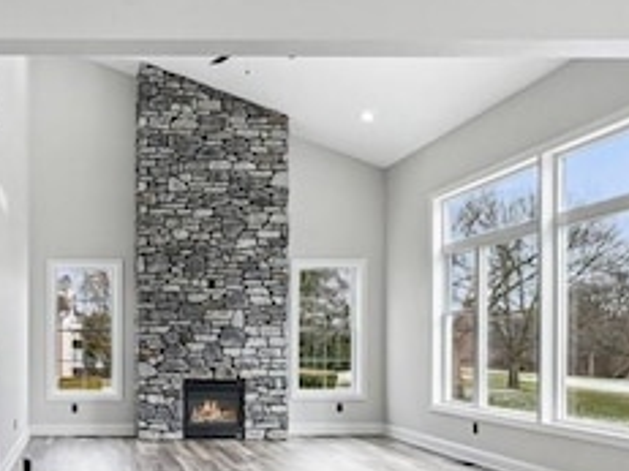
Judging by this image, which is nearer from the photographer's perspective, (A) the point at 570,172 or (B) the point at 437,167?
(A) the point at 570,172

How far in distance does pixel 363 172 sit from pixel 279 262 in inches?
62.1

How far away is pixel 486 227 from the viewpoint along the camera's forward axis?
8.49m

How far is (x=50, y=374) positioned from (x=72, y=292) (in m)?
1.01

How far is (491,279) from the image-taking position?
27.4ft

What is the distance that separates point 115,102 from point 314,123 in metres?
2.34

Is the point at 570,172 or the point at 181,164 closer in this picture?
the point at 570,172

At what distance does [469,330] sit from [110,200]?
4.26 m

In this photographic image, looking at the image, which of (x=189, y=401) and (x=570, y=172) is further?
(x=189, y=401)

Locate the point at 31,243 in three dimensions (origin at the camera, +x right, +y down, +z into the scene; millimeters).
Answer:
(-3334, 66, 9439)

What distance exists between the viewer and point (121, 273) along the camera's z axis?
970 cm

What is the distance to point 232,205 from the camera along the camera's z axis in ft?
32.3

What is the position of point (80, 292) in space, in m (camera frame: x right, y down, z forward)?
(-2.78, 0.66, 9.58)

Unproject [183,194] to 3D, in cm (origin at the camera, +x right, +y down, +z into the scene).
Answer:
(-154, -47, 972)

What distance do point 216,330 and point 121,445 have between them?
1760 mm

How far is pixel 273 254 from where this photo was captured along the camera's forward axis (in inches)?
391

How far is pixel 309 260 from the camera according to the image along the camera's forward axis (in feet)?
34.0

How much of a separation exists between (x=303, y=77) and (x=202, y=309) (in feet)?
9.01

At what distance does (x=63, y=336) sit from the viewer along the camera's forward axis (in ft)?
31.0

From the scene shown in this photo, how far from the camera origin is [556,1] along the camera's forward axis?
3.73 metres

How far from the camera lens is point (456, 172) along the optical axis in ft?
29.1
